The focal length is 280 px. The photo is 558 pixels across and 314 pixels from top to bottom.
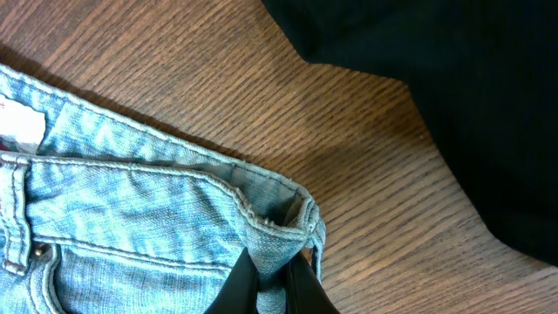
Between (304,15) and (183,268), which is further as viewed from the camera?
(183,268)

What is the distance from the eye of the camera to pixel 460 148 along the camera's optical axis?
83 millimetres

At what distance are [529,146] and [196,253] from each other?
0.118m

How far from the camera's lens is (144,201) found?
0.376 ft

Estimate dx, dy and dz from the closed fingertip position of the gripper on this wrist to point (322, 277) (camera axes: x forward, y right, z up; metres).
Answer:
(0.022, 0.019, -0.015)

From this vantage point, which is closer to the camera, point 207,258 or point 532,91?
point 532,91

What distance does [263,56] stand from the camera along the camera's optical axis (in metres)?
0.100

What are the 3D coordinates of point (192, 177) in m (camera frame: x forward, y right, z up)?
(0.108, -0.032, -0.008)

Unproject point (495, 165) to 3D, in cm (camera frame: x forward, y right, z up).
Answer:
(8.0, 6.3, -0.3)

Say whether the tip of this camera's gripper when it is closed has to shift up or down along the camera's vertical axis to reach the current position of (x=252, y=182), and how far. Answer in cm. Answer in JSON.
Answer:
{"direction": "up", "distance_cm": 2.5}

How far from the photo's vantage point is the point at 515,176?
0.080 metres

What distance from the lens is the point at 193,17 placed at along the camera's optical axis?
0.328ft

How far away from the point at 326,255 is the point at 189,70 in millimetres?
90

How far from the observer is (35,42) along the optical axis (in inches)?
4.36

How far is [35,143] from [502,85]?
0.551ft

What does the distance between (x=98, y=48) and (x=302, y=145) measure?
0.087 metres

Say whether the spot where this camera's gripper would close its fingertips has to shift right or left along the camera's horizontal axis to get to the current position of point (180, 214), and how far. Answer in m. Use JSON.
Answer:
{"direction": "left", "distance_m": 0.038}

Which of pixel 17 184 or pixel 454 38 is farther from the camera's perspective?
pixel 17 184

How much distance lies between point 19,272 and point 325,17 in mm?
173

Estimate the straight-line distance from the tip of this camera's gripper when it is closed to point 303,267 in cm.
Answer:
2.2

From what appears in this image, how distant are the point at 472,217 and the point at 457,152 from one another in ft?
0.113

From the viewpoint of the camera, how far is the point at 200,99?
10.6 cm

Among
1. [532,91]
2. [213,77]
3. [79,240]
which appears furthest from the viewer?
[79,240]

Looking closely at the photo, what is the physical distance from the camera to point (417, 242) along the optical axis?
0.107 metres

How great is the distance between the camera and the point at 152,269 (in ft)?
0.403

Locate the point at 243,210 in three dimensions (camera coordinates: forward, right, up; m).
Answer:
(0.100, -0.012, -0.019)

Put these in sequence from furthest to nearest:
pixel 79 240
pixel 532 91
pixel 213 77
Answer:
pixel 79 240, pixel 213 77, pixel 532 91
